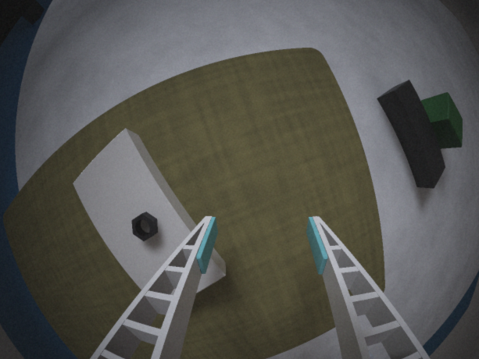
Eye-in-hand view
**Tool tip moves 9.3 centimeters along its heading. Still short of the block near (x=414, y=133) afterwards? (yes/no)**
no

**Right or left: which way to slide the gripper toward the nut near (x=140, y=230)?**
left

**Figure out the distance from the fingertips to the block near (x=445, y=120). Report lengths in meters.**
roughly 0.201 meters

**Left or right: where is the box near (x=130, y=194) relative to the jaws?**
left

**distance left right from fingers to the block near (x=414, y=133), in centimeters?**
right 13.2 centimeters

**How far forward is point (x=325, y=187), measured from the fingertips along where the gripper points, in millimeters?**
roughly 40 millimeters

